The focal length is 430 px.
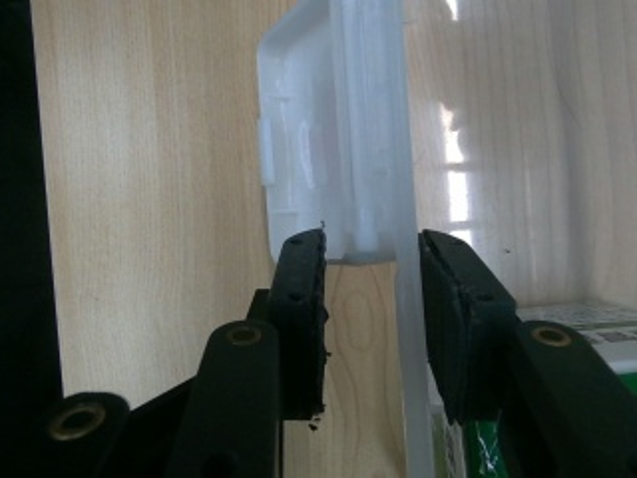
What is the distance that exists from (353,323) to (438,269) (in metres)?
0.10

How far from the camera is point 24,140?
22.5 centimetres

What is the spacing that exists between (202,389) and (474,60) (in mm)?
169

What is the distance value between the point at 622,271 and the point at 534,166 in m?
0.06

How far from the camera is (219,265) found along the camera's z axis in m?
0.18

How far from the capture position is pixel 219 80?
0.18 m

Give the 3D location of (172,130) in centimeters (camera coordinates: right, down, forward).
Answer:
(-6.2, -4.6, 18.5)

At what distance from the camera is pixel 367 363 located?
0.588 ft

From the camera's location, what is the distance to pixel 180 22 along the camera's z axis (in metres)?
0.18

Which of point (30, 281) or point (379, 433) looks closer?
point (379, 433)

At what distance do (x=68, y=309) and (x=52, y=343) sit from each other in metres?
0.05

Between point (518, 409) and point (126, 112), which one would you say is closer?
point (518, 409)

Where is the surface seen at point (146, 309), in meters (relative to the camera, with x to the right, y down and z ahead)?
(-0.073, 0.030, 0.187)

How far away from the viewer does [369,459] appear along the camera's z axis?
18.0 cm

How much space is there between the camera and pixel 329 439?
0.594 ft

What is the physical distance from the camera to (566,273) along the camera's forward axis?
0.17 metres

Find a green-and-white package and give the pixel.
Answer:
[632, 359]
